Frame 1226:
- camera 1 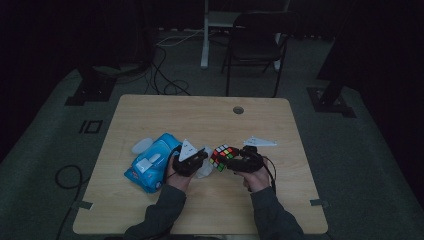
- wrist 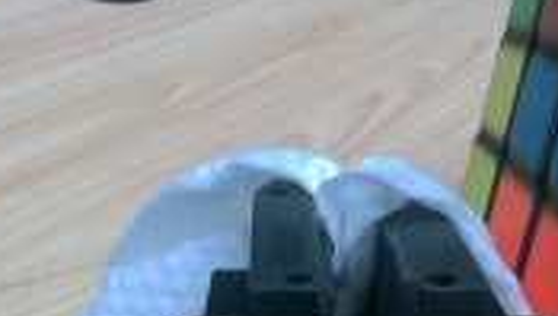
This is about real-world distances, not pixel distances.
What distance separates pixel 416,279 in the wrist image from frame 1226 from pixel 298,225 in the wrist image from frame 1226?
around 19 mm
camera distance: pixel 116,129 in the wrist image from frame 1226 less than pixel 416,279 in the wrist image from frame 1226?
nope
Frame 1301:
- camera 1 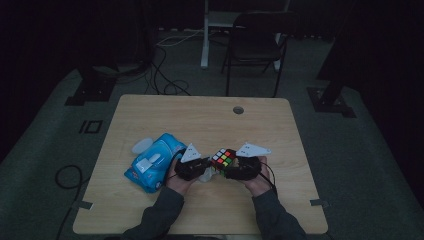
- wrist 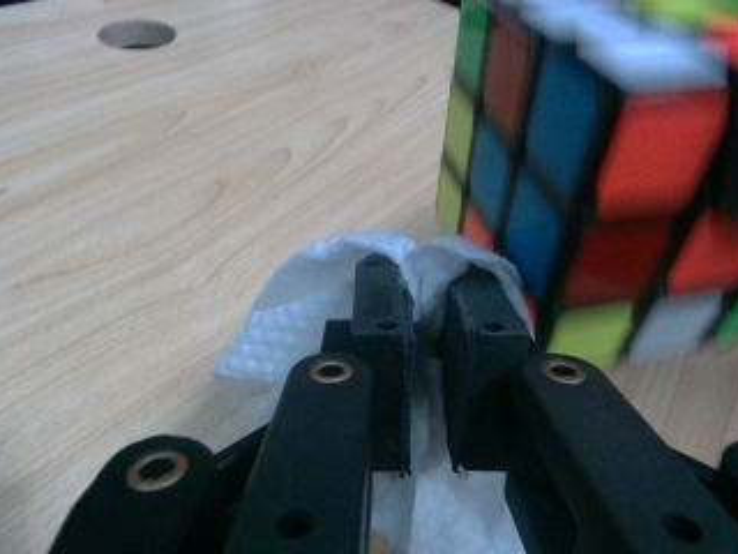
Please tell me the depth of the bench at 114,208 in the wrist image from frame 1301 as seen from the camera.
around 220 mm
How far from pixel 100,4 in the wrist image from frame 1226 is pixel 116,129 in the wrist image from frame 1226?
around 114 mm
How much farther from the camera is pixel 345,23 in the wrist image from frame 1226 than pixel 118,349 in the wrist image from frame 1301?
198 mm
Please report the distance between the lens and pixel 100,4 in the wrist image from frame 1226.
around 371 mm
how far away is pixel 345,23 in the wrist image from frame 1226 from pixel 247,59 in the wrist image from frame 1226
around 66 mm
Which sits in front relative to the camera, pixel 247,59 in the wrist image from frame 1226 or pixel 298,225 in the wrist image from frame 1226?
pixel 298,225 in the wrist image from frame 1226
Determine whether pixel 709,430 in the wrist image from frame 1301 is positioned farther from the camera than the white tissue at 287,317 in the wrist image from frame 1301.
yep
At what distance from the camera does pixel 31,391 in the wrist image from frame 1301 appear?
around 160 mm
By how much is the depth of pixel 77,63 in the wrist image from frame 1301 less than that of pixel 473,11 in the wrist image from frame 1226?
92 mm
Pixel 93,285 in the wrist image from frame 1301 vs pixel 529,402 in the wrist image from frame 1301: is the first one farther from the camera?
yep
